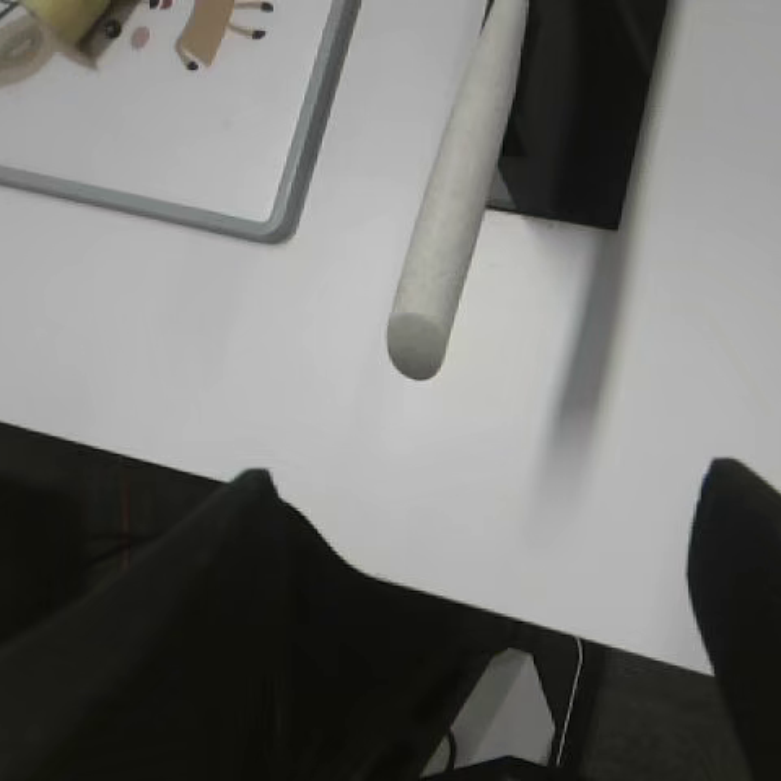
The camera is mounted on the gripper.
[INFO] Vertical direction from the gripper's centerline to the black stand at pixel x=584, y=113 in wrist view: up
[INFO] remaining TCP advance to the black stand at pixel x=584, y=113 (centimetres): 29.6
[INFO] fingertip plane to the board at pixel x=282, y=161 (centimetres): 31.4
